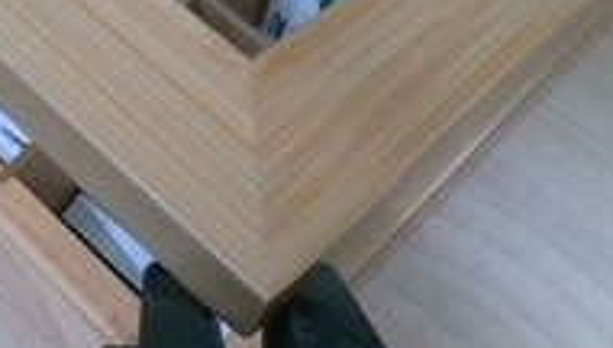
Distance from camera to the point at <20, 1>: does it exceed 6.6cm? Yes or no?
Yes.
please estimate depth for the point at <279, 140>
Estimated at 9.1cm.
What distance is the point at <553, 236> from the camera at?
Close to 24.9cm.
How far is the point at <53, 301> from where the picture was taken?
About 22.8cm from the camera.
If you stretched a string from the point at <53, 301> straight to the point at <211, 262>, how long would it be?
roughly 16.5cm
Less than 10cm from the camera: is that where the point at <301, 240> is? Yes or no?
Yes.
